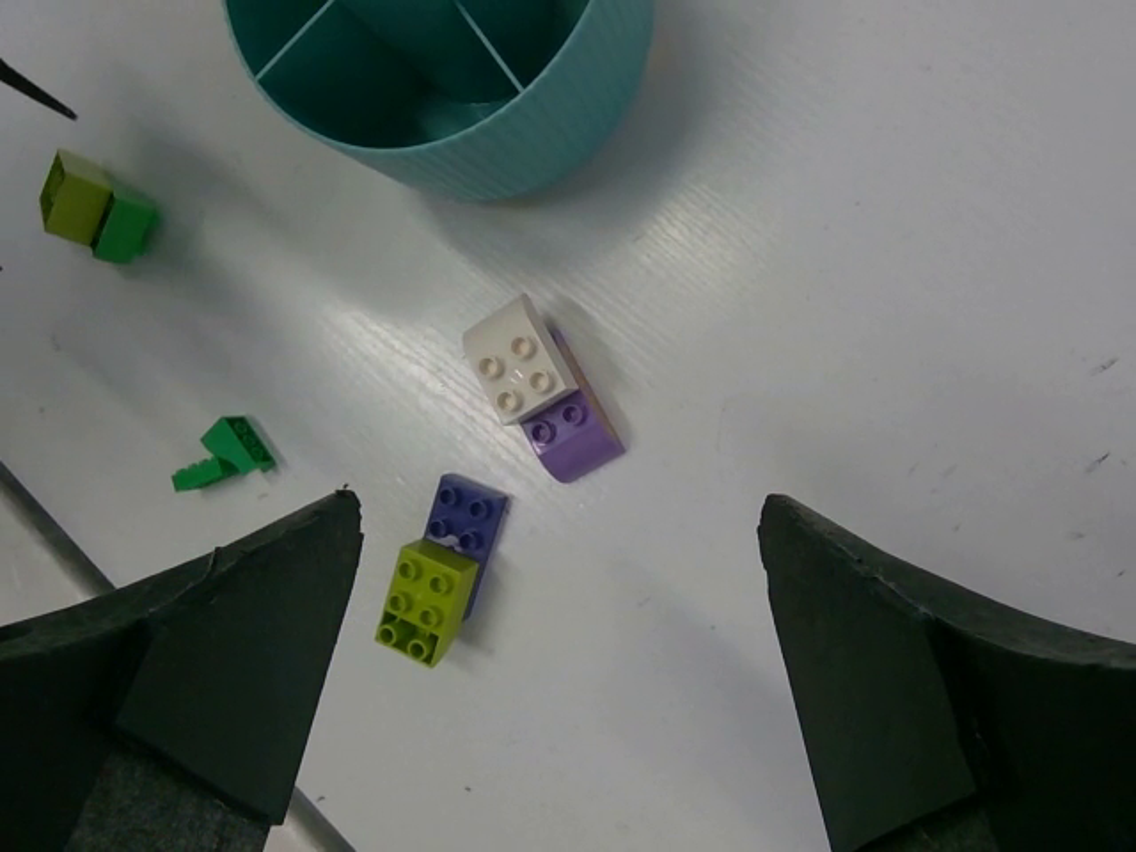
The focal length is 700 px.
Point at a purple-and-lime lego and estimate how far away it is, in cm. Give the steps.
Pixel: (467, 513)
Edges: (425, 535), (489, 556)
Span in pixels = √((489 - 425)² + (556 - 535)²) = 67 px
Physical span ≈ 3.2 cm
Distance = focal length · physical span / span in pixels = 700 · 3.2 / 67 = 33.4 cm
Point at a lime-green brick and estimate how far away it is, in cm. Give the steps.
Pixel: (432, 584)
Edges: (409, 656), (443, 548)
Span in pixels = √((443 - 409)² + (656 - 548)²) = 113 px
Physical span ≈ 5.0 cm
Distance = focal length · physical span / span in pixels = 700 · 5.0 / 113 = 31.0 cm
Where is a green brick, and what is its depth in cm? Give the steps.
Pixel: (235, 442)
Edges: (217, 420), (251, 468)
Span in pixels = √((251 - 217)² + (468 - 420)²) = 59 px
Physical span ≈ 3.0 cm
Distance = focal length · physical span / span in pixels = 700 · 3.0 / 59 = 35.6 cm
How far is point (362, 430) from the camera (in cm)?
34.8
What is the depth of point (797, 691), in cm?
12.5
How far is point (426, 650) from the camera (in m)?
0.310
